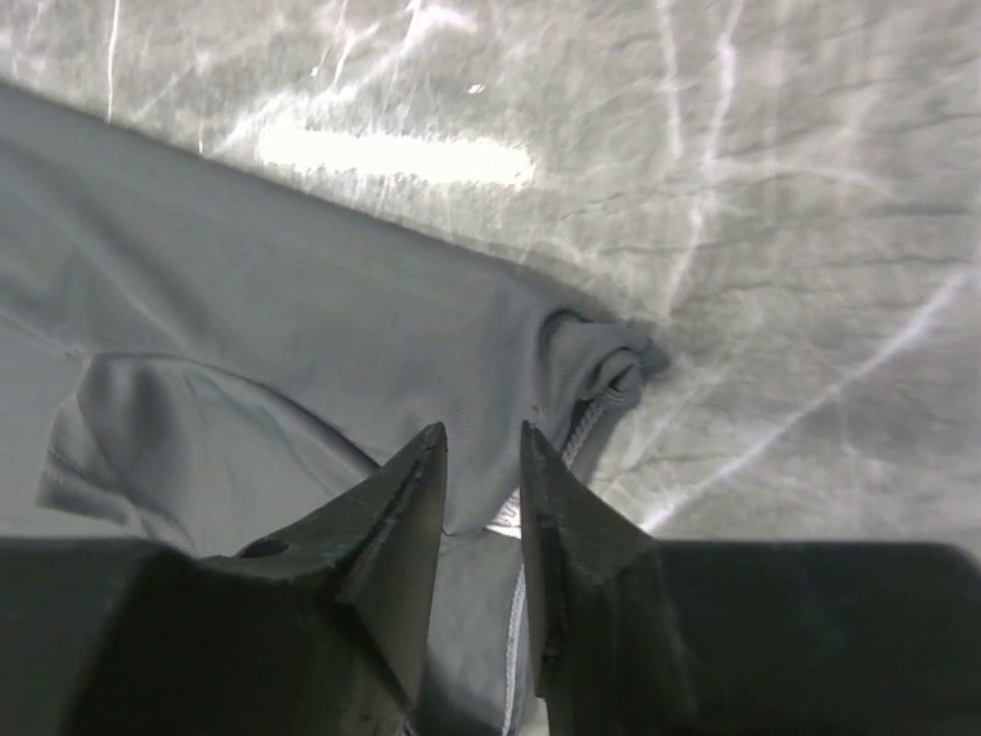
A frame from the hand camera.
how far to the grey fabric at pixel (267,336) from the fingertips
[inches]
roughly 4.8 inches
